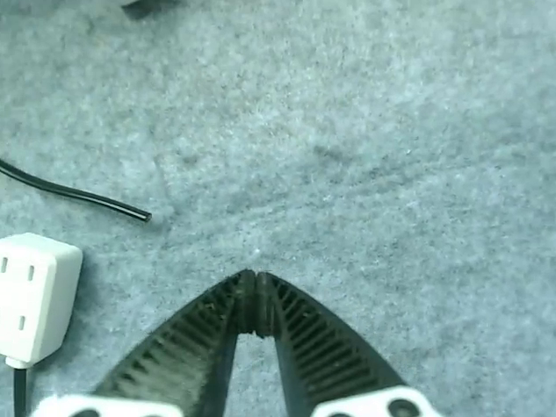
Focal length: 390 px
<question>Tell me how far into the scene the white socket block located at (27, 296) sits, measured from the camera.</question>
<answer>0.162 m</answer>
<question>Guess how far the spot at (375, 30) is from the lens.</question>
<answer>0.173 m</answer>
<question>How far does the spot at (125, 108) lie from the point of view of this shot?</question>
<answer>0.188 m</answer>
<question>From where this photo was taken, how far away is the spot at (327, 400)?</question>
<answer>0.081 m</answer>
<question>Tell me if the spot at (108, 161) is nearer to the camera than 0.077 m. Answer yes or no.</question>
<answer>no</answer>
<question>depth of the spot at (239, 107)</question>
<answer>0.179 m</answer>
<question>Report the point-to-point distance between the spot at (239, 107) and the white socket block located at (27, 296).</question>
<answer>0.118 m</answer>
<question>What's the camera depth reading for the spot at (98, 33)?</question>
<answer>0.192 m</answer>
